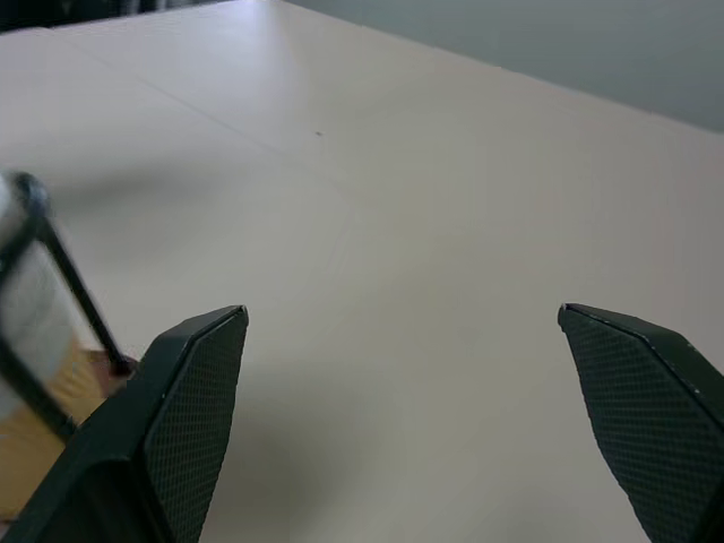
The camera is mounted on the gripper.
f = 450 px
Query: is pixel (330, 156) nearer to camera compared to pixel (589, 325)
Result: No.
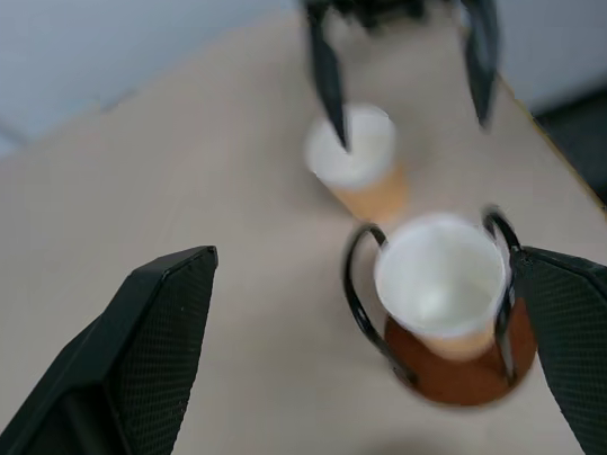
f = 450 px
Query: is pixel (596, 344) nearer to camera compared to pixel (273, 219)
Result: Yes.
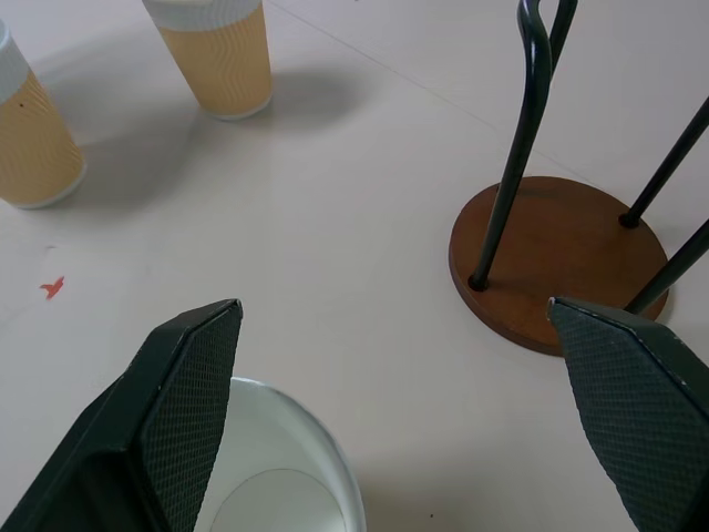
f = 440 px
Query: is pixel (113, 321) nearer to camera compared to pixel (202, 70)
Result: Yes.
